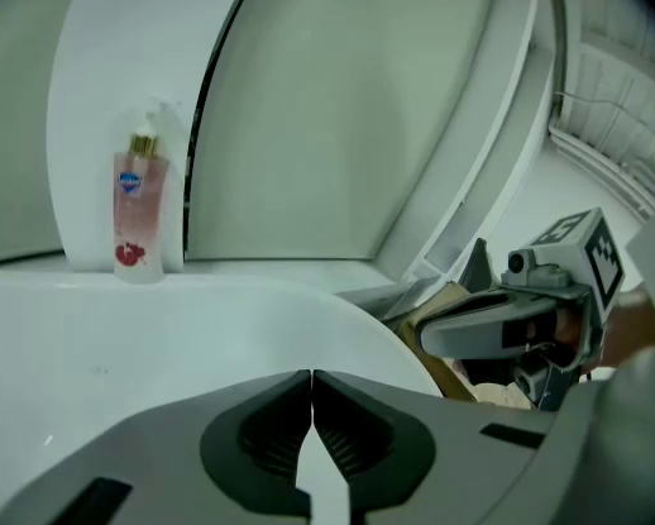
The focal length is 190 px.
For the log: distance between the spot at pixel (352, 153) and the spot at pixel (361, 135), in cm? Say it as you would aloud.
Six centimetres.
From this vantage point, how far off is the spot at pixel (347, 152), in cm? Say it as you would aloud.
Fifty-two centimetres.
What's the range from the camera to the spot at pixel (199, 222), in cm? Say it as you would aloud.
Forty-one centimetres.
